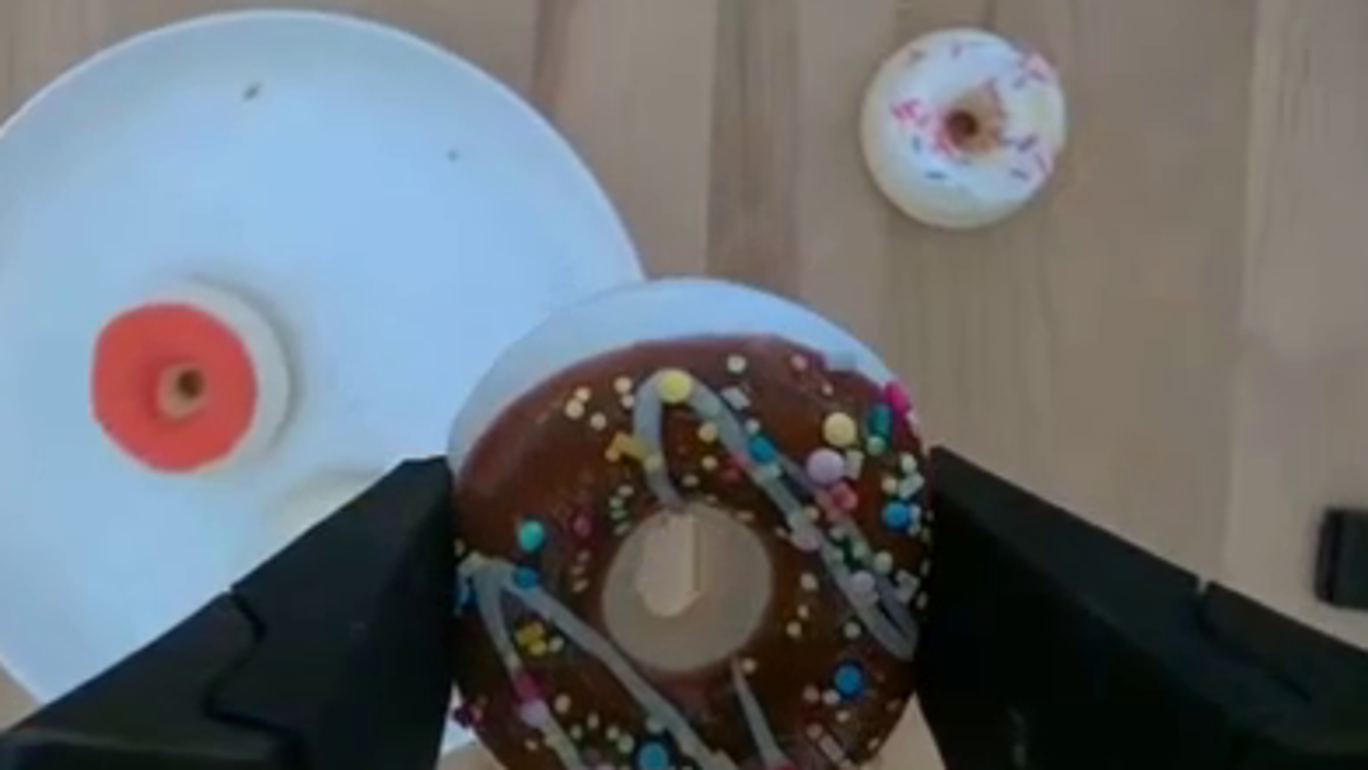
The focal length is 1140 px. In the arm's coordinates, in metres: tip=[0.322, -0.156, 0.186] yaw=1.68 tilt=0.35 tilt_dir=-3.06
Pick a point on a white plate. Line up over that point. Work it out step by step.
White plate: pixel (274, 152)
Spot straight below the gripper: (663, 478)
Gap right in the image ~ -0.083 m
Gap up in the image ~ 0.052 m
Image right, in the arm's axes = (cos(yaw), sin(yaw)) = (cos(1.68), sin(1.68)) = (-0.109, 0.994)
Image up, in the arm's axes = (-sin(yaw), cos(yaw)) = (-0.994, -0.109)
Move = gap right * image right + gap up * image up = -0.083 * (-0.109, 0.994) + 0.052 * (-0.994, -0.109) = (-0.043, -0.088) m
New position = tip + move = (0.322, -0.156) + (-0.043, -0.088) = (0.279, -0.244) m
Distance to move = sqrt((-0.043)**2 + (-0.088)**2) = 0.098 m
Lined up before moving (within 0.02 m)? 0.098 >= 0.02, so no
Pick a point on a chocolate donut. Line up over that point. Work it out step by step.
Chocolate donut: pixel (739, 428)
Spot straight below the gripper: (663, 478)
Gap right in the image ~ 0.004 m
Gap up in the image ~ 0.007 m
Image right, in the arm's axes = (cos(yaw), sin(yaw)) = (cos(1.68), sin(1.68)) = (-0.109, 0.994)
Image up, in the arm's axes = (-sin(yaw), cos(yaw)) = (-0.994, -0.109)
Move = gap right * image right + gap up * image up = 0.004 * (-0.109, 0.994) + 0.007 * (-0.994, -0.109) = (-0.007, 0.003) m
New position = tip + move = (0.322, -0.156) + (-0.007, 0.003) = (0.315, -0.153) m
Distance to move = sqrt((-0.007)**2 + 0.003**2) = 0.008 m
Lined up before moving (within 0.02 m)? 0.008 < 0.02, so yes
